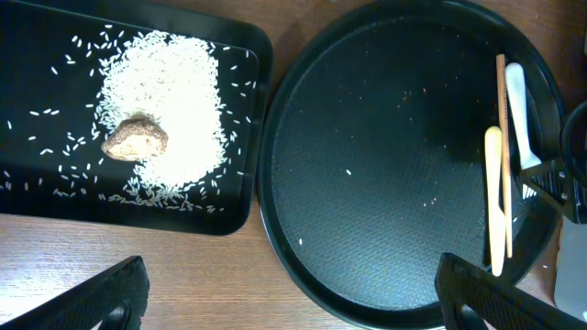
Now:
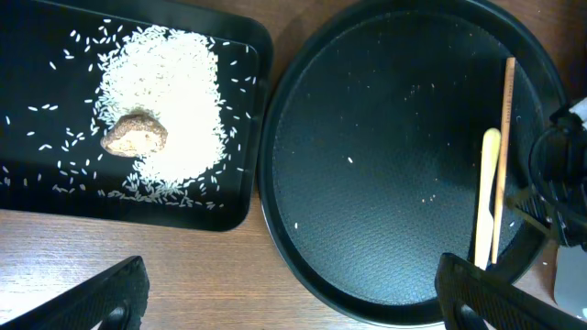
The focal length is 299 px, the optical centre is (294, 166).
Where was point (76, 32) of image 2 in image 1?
[78, 37]
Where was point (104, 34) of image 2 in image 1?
[105, 39]
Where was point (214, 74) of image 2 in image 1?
[214, 79]
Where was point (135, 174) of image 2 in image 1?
[135, 178]
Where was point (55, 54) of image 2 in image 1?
[56, 59]
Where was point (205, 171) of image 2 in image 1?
[206, 175]
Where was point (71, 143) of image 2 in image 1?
[72, 147]
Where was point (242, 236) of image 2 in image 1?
[242, 239]
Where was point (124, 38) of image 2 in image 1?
[125, 44]
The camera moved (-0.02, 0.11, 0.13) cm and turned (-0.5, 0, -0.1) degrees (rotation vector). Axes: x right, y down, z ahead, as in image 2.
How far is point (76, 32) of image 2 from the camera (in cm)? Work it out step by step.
Match in image 1: (78, 37)
Lens distortion: small
Corrected for the turn = (78, 37) rotated by (0.5, 0, 0.1) degrees = (77, 34)
Shift in y = 34 - 32 = 2 px, too small to triangulate
Depth: about 26.5 cm
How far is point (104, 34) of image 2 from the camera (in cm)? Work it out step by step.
Match in image 1: (105, 39)
Lens distortion: small
Corrected for the turn = (105, 39) rotated by (0.5, 0, 0.1) degrees = (105, 36)
Shift in y = 36 - 34 = 2 px, too small to triangulate
Depth: about 26.8 cm
